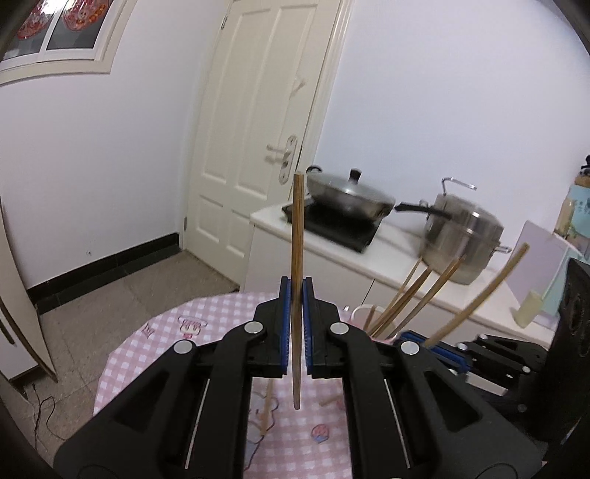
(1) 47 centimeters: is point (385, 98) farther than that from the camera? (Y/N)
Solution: Y
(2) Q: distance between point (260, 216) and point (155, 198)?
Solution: About 114.8 centimeters
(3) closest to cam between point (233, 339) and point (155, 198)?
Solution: Point (233, 339)
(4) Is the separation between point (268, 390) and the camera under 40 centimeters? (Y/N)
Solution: Y
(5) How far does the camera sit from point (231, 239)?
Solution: About 142.5 centimeters
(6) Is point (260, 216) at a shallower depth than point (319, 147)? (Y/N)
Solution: Y
